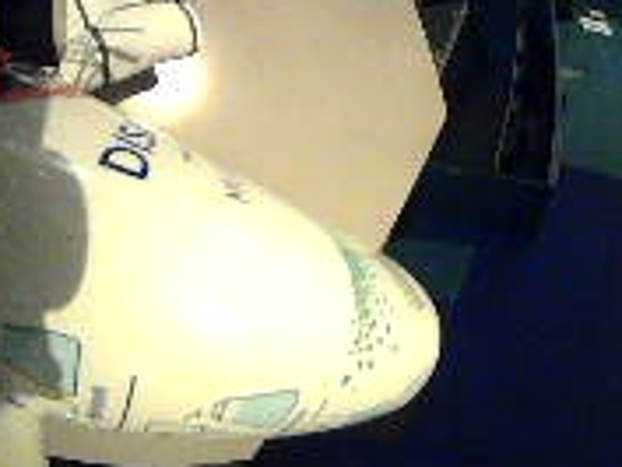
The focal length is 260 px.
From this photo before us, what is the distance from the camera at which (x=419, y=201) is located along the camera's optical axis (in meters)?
1.139

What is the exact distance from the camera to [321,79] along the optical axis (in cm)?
28.1

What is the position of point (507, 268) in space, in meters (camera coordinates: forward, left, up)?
(1.081, -0.948, -0.177)

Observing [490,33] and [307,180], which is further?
[490,33]

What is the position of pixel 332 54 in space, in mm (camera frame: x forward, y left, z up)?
(280, -23, 216)

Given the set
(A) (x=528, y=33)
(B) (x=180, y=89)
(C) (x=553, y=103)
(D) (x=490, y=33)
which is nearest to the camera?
(B) (x=180, y=89)

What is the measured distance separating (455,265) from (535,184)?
66.1 cm

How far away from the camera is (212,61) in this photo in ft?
0.642

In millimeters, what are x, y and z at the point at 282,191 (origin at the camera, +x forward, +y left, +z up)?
(287, 31, 46)

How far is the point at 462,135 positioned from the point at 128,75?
4.324 feet

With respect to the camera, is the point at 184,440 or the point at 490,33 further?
the point at 490,33

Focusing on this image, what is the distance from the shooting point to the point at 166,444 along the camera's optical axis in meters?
0.249

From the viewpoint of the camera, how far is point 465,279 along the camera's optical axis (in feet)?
3.909

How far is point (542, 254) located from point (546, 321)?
1.053ft

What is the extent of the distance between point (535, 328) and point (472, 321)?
30.2 cm

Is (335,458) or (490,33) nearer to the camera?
(335,458)

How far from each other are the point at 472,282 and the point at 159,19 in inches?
56.00

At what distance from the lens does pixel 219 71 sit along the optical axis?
203 millimetres

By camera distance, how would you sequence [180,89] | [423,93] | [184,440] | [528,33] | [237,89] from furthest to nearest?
1. [528,33]
2. [423,93]
3. [184,440]
4. [237,89]
5. [180,89]

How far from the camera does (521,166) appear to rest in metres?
0.867

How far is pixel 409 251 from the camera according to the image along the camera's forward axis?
1433 millimetres

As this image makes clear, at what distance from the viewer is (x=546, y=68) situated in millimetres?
910

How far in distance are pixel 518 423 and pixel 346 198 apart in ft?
4.236
